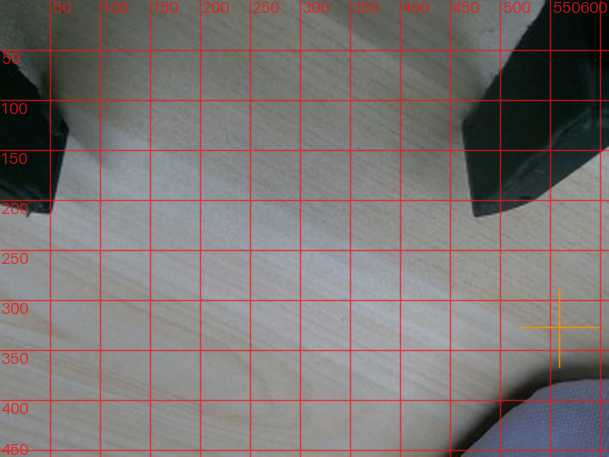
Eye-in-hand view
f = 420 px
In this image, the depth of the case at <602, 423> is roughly 12 cm.
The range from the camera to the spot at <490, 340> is 13 cm.
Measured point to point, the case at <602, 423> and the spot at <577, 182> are 7 cm apart.
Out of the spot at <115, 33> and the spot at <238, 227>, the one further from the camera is the spot at <238, 227>.
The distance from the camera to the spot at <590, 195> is 10 cm.
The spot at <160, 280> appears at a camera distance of 12 cm.
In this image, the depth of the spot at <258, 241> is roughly 11 cm.
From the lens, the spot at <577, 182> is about 10 cm away.
